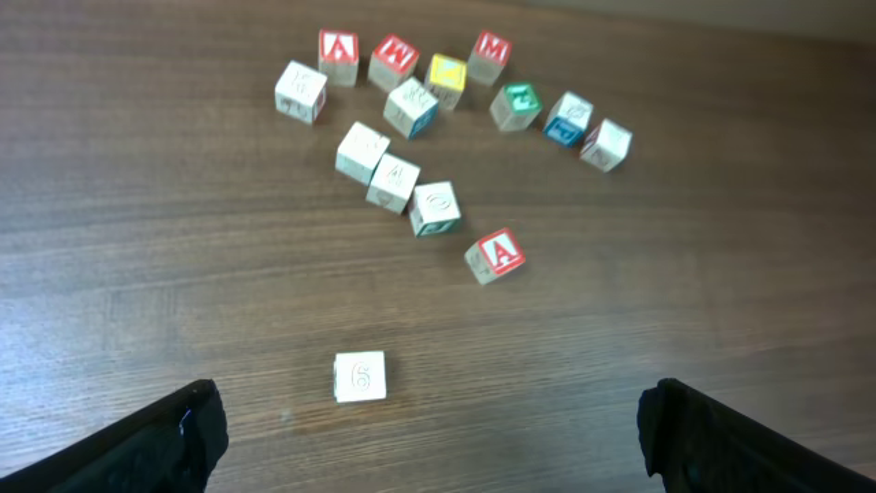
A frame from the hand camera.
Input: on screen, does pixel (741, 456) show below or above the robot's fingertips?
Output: Below
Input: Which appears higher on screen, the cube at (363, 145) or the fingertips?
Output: The cube at (363, 145)
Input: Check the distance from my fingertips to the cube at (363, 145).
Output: Around 0.266 metres
